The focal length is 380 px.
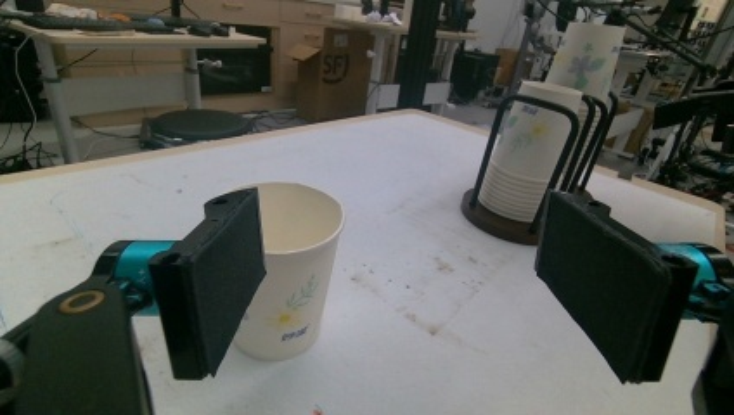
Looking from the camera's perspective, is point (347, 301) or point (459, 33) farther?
point (459, 33)

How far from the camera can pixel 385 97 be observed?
2.40m

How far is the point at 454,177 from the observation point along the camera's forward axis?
490 millimetres

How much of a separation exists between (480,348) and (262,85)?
289.3 centimetres

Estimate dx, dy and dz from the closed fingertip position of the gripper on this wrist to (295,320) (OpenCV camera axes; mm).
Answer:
(-47, 52, 83)

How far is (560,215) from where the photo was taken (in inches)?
3.69

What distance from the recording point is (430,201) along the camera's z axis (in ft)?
1.36

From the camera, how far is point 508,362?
0.23 metres

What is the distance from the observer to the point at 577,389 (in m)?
0.22

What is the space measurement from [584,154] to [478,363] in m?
0.27

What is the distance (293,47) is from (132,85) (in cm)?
133.0

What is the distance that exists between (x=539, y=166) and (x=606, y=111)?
0.339 feet

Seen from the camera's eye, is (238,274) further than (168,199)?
No

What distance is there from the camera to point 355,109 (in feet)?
9.33

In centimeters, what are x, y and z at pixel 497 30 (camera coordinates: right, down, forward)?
(144.4, -196.6, 413.9)

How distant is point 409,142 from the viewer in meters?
0.59

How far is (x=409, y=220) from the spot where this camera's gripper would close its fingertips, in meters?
0.26

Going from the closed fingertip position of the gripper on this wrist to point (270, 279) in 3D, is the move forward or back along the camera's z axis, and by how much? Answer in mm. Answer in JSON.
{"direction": "forward", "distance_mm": 62}

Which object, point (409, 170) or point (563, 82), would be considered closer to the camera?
point (563, 82)

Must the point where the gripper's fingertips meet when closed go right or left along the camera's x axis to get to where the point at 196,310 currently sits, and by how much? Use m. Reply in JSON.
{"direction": "left", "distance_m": 0.041}

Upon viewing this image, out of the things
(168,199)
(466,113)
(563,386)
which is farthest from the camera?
(466,113)

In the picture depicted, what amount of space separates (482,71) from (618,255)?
4.26m

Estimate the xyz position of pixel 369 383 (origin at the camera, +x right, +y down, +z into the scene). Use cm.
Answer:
(0.1, 9.6, 20.5)

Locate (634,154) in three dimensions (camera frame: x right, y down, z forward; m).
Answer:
(2.121, -0.420, 2.960)

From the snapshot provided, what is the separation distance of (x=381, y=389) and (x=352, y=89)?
2.72 m

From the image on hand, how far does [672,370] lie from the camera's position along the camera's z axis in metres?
0.24

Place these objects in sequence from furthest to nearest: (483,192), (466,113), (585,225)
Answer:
1. (466,113)
2. (483,192)
3. (585,225)
